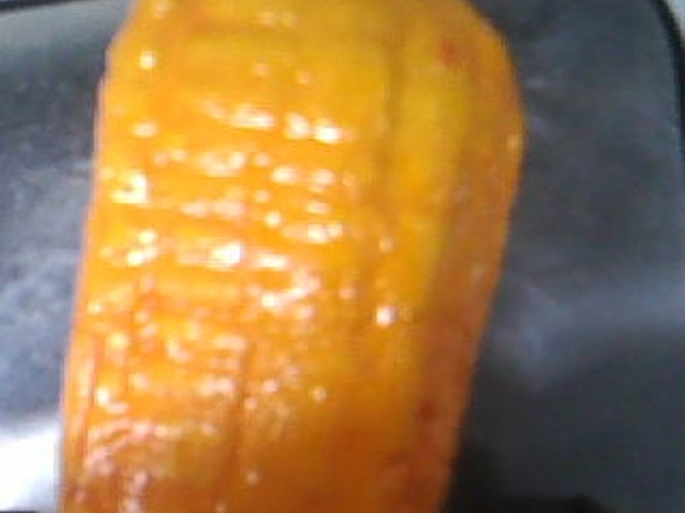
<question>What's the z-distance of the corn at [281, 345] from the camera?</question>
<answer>3.5 in.</answer>
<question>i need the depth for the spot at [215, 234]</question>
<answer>3.5 in.</answer>
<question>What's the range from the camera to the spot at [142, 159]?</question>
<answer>3.6 in.</answer>
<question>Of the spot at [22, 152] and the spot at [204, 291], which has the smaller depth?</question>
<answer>The spot at [204, 291].</answer>
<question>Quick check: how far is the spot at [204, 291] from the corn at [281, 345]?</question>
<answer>0.3 in.</answer>
